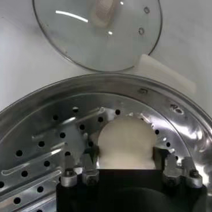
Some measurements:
<question>Work out whether the tray at column 40, row 158 or the cover at column 97, row 31 is the more distant one. Use a full sentence.</question>
<answer>Of the tray at column 40, row 158 and the cover at column 97, row 31, the camera is farther from the cover.</answer>
<question>What is the depth value of the point at column 132, row 132? In cm, please. Use a full sentence.</question>
<answer>From the lens, the point at column 132, row 132 is about 21.2 cm away.</answer>
<question>Check if the point at column 9, row 63 is closer to camera than the point at column 160, row 67. Answer yes or no.</question>
<answer>No.</answer>
<question>depth of the point at column 132, row 132
In cm, please. Use a full sentence.</question>
<answer>The camera is separated from the point at column 132, row 132 by 21.2 cm.</answer>
<question>Straight-line distance, the tray at column 40, row 158 to the cover at column 97, row 31? In cm, please. Use a full sentence.</question>
<answer>The direct distance between the tray at column 40, row 158 and the cover at column 97, row 31 works out to 28.9 cm.</answer>
<question>How far is the point at column 132, row 132 to the point at column 24, row 93? In cm, please. Use a full sentence.</question>
<answer>Taking depth into account, the point at column 132, row 132 and the point at column 24, row 93 are 23.6 cm apart.</answer>
<question>Can you tell me whether the point at column 24, row 93 or the point at column 163, row 25 is closer to the camera? Use a full sentence.</question>
<answer>Comparing how far the point at column 24, row 93 and the point at column 163, row 25 are from the camera, the nearer is the point at column 24, row 93.</answer>
